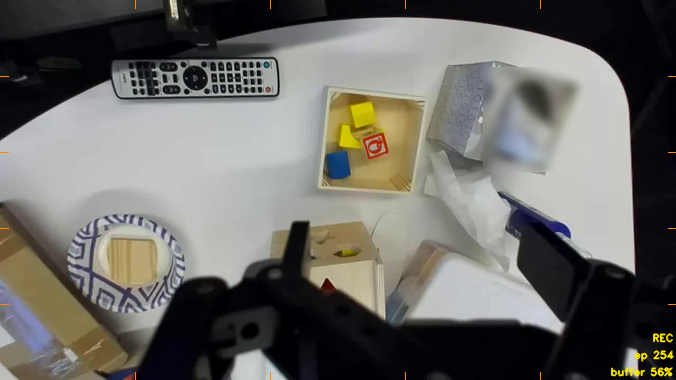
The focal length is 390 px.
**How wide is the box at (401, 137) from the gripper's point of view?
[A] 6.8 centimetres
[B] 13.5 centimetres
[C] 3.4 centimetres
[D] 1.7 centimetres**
B

